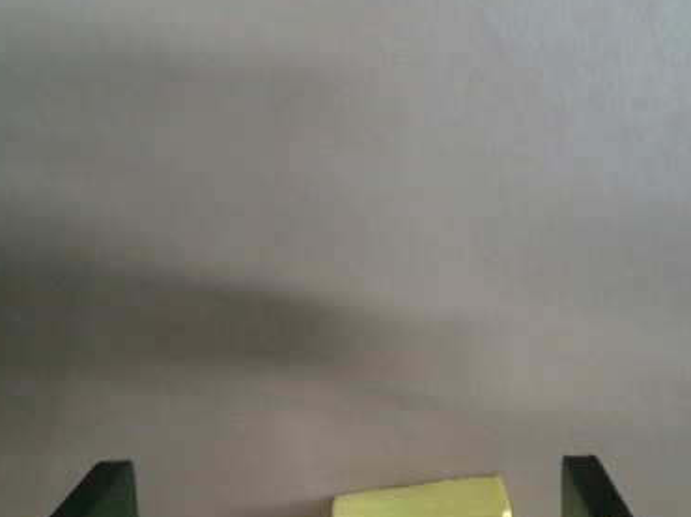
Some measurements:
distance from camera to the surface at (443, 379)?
About 0.244 meters from the camera.
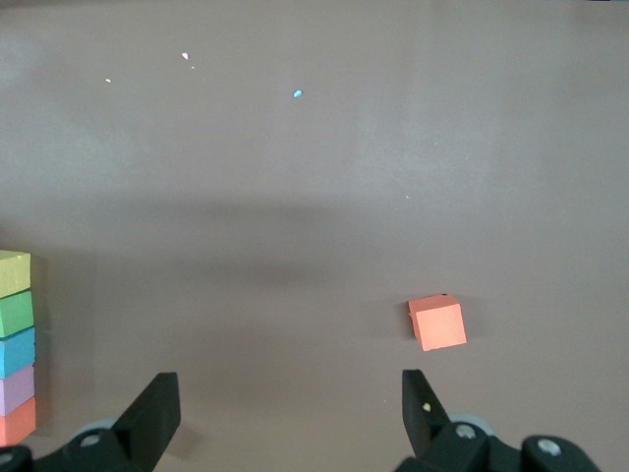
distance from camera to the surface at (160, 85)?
About 0.567 meters from the camera.
